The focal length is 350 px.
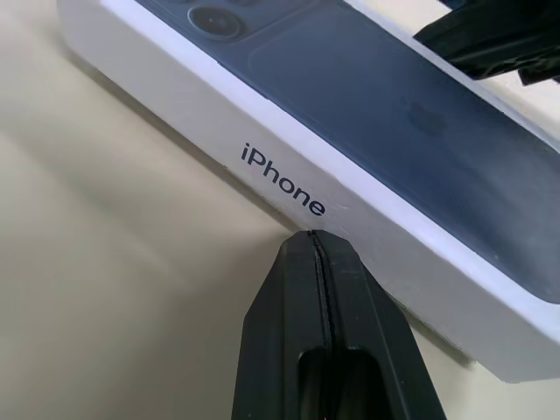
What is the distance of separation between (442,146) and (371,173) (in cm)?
3.3

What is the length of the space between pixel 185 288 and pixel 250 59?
0.209ft

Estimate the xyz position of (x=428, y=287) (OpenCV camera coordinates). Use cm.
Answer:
(3.7, 1.9, 8.6)

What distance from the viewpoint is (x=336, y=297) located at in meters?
0.07

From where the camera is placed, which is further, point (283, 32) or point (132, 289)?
point (283, 32)

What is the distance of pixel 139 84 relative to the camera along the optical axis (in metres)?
0.10

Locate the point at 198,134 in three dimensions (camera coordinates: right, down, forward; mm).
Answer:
(-23, -22, 97)

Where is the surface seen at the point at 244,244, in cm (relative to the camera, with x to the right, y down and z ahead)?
(-1.1, 0.9, 10.1)

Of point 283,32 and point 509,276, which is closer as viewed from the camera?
point 509,276

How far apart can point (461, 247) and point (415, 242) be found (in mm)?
12

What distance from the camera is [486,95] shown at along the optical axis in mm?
129

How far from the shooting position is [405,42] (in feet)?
0.44

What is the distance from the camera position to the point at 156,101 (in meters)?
0.10

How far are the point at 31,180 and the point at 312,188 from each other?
0.243 ft

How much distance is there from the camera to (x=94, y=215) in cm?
9.1

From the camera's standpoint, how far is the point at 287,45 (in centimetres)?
10.4

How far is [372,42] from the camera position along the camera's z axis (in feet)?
0.41

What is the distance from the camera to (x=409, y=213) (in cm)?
8.2

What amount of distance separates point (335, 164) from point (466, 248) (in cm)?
3.7

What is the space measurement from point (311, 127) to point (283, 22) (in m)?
0.05
